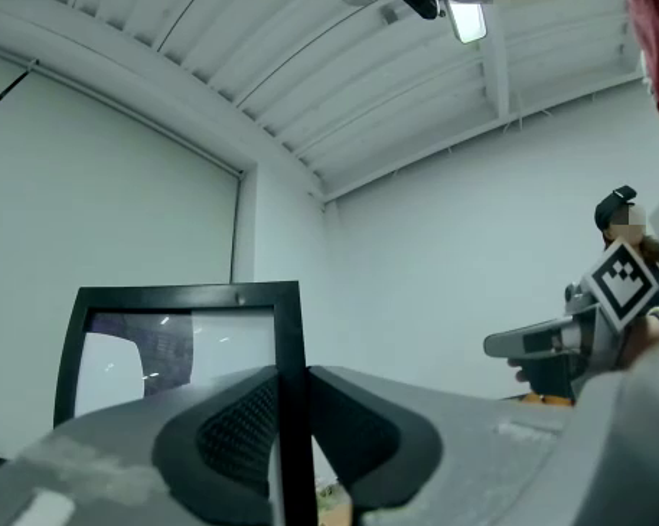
Operator: distance camera point (x=297, y=72)
(Unit: cm) Number only.
Robot: 120
Operator: distance camera point (x=228, y=202)
(Unit: cm) Number only.
Robot: 144
Operator: distance camera point (x=290, y=77)
(Unit: cm) Number only.
Robot: 122
Operator: distance camera point (x=307, y=304)
(Unit: cm) Number only.
Robot: 161
Operator: distance camera point (x=248, y=116)
(Unit: cm) Number only.
Robot: 145
